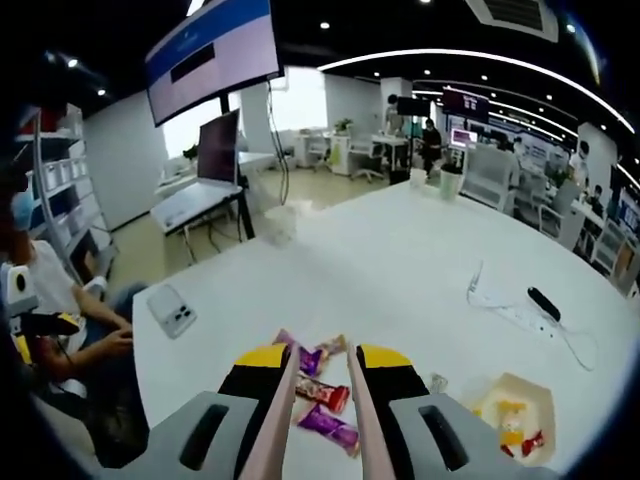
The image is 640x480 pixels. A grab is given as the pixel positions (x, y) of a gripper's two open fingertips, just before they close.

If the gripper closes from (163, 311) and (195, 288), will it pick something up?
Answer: No

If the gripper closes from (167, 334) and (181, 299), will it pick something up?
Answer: No

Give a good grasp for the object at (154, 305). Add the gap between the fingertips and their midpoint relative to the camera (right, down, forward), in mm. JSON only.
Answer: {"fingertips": [[154, 321], [184, 296]], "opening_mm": 90, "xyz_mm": [-312, 124, 333]}

